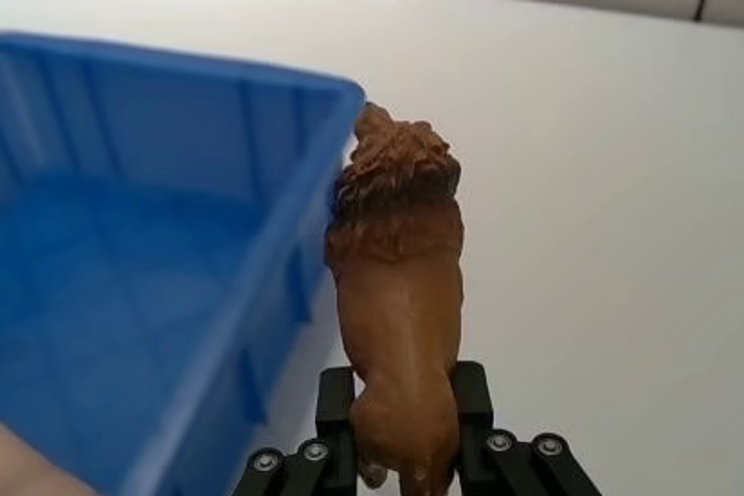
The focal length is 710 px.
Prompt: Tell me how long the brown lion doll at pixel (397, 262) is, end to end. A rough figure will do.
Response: 8 cm

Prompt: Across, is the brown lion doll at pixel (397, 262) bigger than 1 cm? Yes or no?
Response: yes

